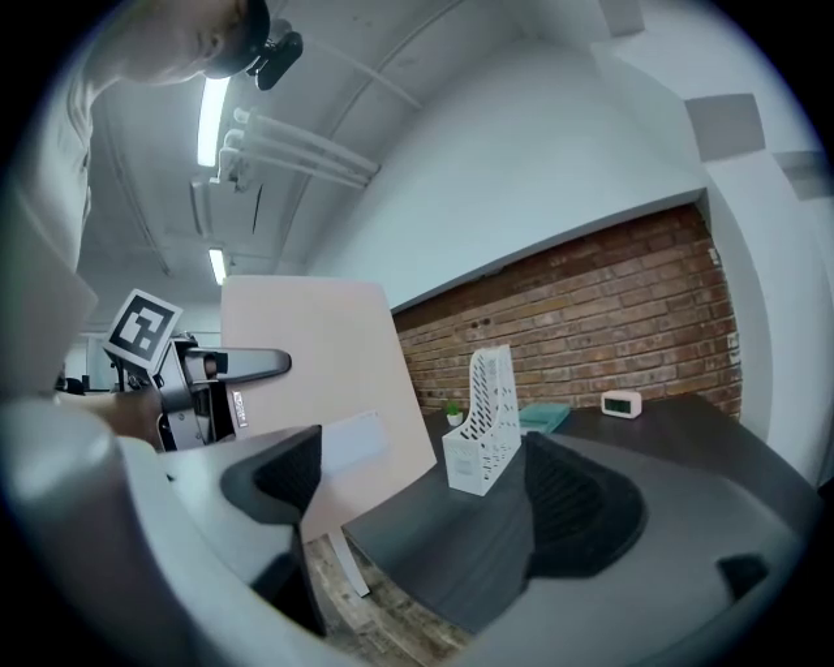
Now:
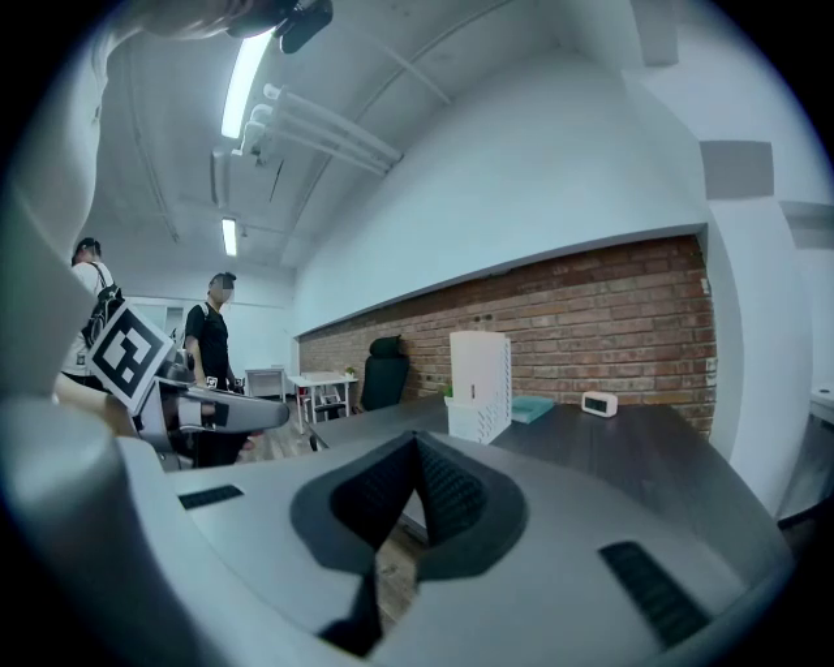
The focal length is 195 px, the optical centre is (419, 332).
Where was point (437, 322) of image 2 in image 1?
[432, 333]
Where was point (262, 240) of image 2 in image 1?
[251, 267]
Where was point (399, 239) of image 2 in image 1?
[384, 250]
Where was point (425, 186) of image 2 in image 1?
[405, 193]
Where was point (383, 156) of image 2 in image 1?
[361, 170]
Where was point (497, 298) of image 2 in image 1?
[493, 300]
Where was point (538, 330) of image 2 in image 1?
[543, 329]
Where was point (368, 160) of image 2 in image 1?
[346, 175]
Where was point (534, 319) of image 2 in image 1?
[537, 318]
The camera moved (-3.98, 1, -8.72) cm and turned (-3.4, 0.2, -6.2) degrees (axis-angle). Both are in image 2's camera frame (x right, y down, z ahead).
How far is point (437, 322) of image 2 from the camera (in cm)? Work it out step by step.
Match in image 1: (432, 333)
Lens distortion: small
Corrected for the turn = (432, 333) rotated by (3.4, -0.2, 6.2) degrees = (432, 323)
Shift in x = 432 - 437 = -5 px, too small to triangulate
Depth ≈ 129.9 cm
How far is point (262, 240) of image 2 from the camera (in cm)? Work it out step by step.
Match in image 1: (251, 267)
Lens distortion: too large to triangulate
Depth ≈ 304.1 cm
